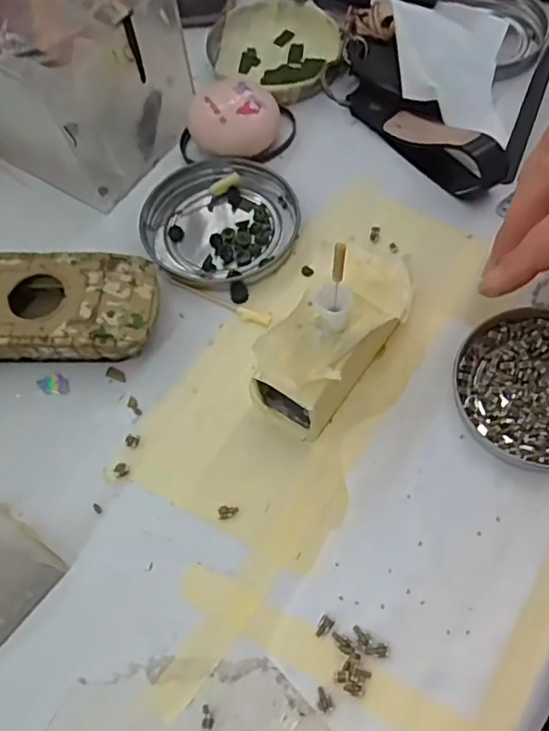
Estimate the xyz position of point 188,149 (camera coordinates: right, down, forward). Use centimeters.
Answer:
(-4.5, -11.6, 34.1)

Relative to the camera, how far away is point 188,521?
0.237m

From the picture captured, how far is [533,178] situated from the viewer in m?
0.224

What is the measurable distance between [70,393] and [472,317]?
7.60 inches

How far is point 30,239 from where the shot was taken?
12.77 inches

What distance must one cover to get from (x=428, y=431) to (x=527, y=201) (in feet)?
0.335

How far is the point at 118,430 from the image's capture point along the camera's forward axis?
0.261 m

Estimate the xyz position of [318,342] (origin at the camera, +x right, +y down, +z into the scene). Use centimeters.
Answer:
(1.9, -0.8, 23.4)

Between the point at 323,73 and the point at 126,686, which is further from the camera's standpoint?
the point at 323,73

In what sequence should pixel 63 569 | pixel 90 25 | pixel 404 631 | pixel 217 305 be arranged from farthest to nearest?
pixel 90 25 > pixel 217 305 > pixel 63 569 > pixel 404 631

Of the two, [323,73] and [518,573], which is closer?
[518,573]

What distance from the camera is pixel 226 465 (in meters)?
0.246

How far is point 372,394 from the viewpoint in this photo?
25.7 cm

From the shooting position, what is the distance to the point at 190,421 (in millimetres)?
260

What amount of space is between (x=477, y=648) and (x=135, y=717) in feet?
0.434

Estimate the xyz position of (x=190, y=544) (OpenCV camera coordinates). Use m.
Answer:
(-0.035, 0.076, 0.232)

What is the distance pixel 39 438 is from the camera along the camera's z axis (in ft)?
0.863

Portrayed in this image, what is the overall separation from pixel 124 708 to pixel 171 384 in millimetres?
137

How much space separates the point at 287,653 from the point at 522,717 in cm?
9.1

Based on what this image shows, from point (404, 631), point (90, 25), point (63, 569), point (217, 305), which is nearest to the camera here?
point (404, 631)

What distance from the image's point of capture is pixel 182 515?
0.781 feet

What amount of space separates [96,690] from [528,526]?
0.183 m

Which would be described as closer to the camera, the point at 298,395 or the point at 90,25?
the point at 298,395
